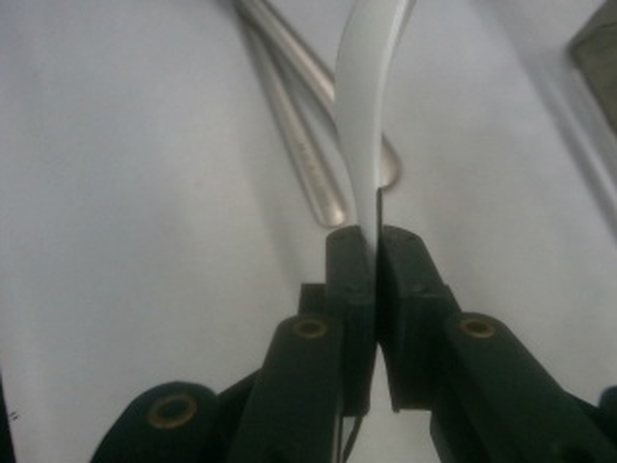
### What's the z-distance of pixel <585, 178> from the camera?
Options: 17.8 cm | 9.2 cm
17.8 cm

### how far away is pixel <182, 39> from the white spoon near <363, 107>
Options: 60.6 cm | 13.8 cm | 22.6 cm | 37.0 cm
13.8 cm

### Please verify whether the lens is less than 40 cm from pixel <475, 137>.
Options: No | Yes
Yes

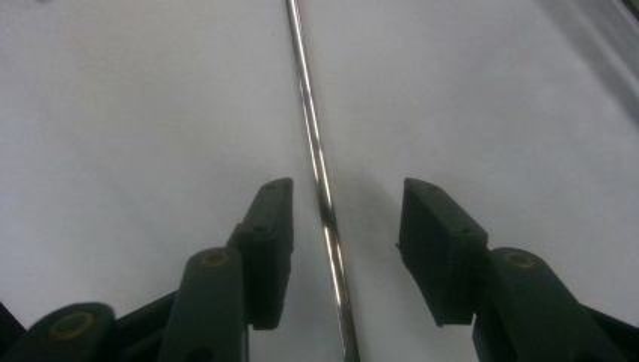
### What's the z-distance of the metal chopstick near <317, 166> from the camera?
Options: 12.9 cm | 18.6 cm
12.9 cm

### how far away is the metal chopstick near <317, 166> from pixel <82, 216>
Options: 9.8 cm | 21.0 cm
9.8 cm

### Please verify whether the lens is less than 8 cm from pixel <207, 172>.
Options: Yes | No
No

